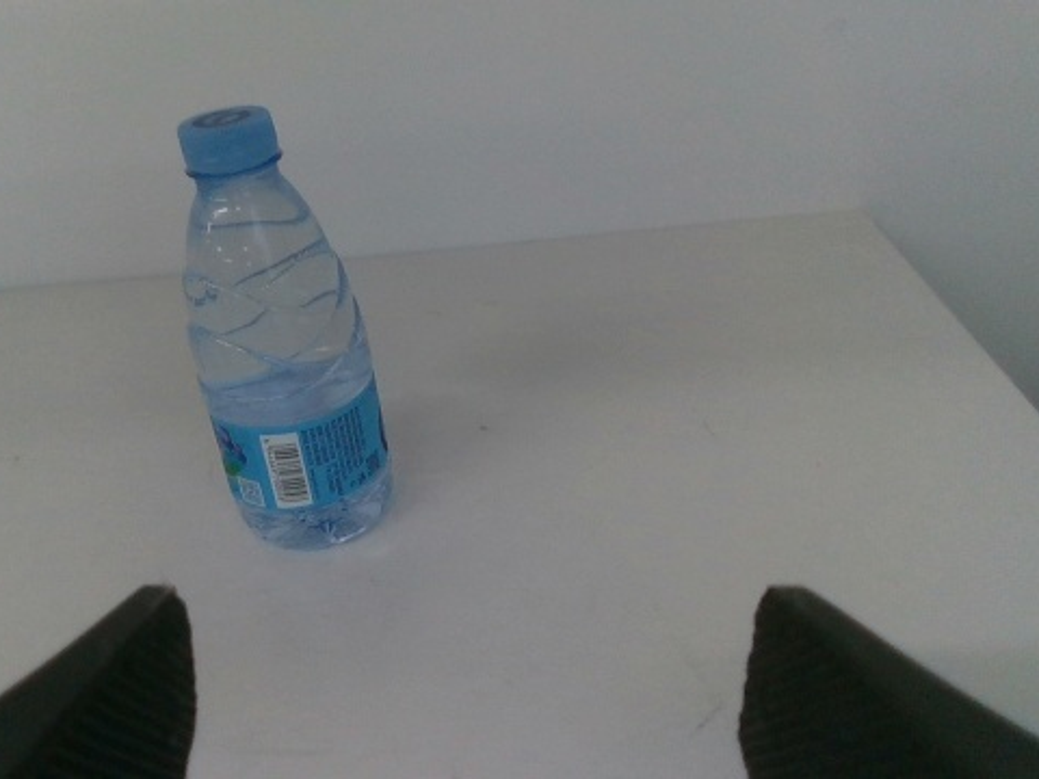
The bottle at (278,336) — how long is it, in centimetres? 16.9 centimetres
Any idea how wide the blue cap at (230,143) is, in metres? 0.029 metres
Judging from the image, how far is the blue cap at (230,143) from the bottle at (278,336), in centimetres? 6.6 centimetres
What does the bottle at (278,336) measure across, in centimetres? 6.1 centimetres
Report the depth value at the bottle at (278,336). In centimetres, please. 33.9 centimetres
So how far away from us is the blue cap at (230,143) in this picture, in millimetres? 314 millimetres
